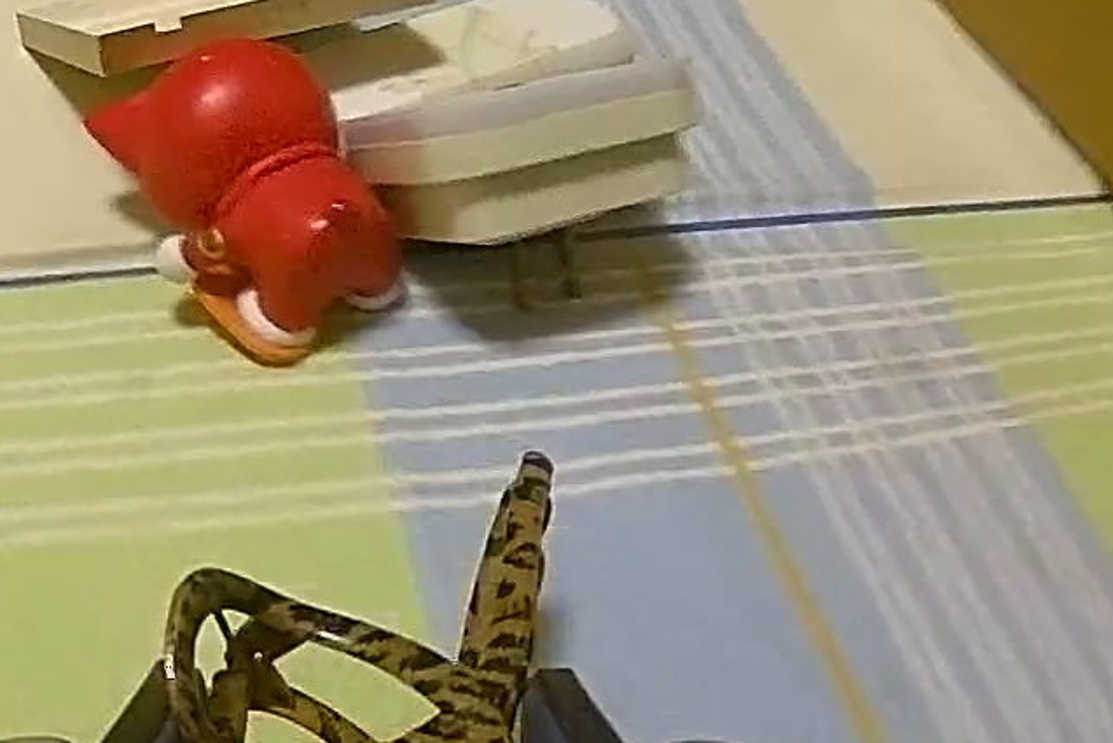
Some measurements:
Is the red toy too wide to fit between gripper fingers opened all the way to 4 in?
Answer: no
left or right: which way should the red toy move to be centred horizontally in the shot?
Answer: right
